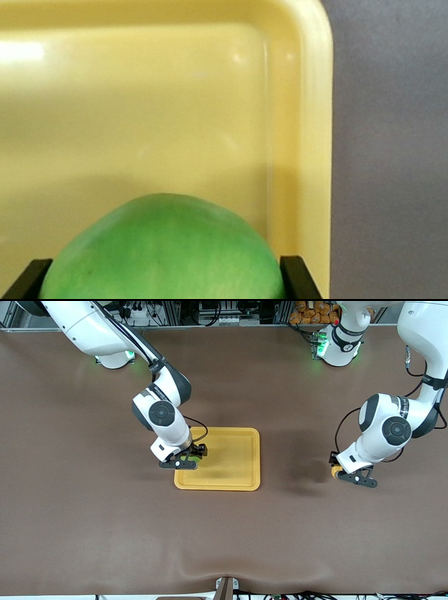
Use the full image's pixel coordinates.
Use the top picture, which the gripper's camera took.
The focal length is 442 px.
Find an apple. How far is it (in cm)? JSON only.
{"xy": [162, 289], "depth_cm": 11.6}
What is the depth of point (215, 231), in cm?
13.7
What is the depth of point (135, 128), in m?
0.216
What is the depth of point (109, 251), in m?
0.127
